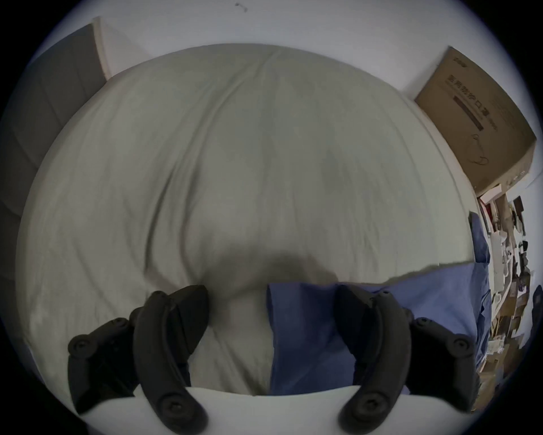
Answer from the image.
Estimate the camera's range to the point at column 224, row 140. I need it in centimetres.
Answer: ~11.5 centimetres
Estimate depth: the point at column 327, row 99. I need it in centimetres.
Answer: ~17.7 centimetres
Is the point at column 400, row 146 or the point at column 304, row 221 the nearer one?
Answer: the point at column 304, row 221
Is the point at column 397, row 154 less than 40 centimetres from the camera? (yes/no)
Answer: yes
Give me the direct distance from the point at column 373, row 183 to the point at column 232, row 141. I need it in centimetres.
Answer: ~12.3 centimetres
how far is it the point at column 304, row 221 to the point at column 224, row 140
I need it in centimetres.
Answer: ~8.7 centimetres
Taking 6 centimetres as the threshold, is the point at column 373, row 183 beyond it from the camera? (yes/no)
Answer: yes
